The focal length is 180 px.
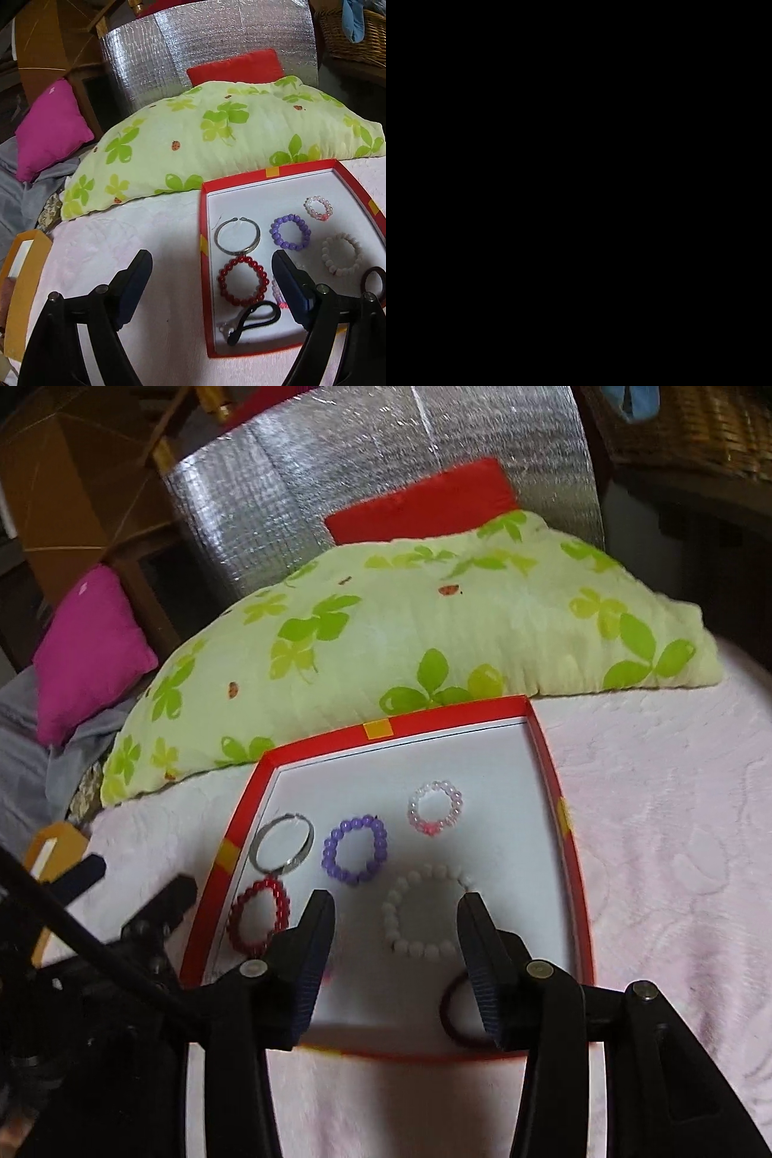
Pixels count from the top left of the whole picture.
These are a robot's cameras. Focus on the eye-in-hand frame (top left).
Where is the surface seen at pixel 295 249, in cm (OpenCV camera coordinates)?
(13.0, 7.1, 19.6)

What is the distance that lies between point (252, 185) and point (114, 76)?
890mm

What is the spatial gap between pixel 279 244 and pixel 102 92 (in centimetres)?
98.0

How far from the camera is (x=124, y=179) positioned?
357 mm

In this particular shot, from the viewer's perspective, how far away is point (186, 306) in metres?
0.19

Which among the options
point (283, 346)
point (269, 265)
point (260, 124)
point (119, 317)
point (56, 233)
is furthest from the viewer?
point (56, 233)

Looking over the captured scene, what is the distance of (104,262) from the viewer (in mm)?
278

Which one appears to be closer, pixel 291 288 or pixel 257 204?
pixel 291 288

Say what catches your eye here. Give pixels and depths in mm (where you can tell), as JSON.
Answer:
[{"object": "green clover pillow", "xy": [225, 133], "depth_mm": 322}, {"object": "black hair tie", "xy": [246, 323]}, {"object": "wicker basket", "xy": [374, 39]}, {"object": "magenta cushion", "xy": [50, 130]}, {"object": "red cushion", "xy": [234, 70], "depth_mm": 642}, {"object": "silver bangle", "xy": [238, 252]}]

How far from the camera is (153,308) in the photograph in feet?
0.65

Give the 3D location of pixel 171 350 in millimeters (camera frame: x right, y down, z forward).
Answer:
(-30, 179, 151)

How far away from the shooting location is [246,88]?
0.48m

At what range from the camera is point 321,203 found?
23.4 cm

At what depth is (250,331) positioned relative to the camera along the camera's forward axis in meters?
0.14

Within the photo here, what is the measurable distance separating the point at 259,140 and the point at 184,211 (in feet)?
0.61

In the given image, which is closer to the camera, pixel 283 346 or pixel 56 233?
pixel 283 346

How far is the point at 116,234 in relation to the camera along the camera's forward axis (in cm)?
32.7

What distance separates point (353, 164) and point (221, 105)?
330 mm
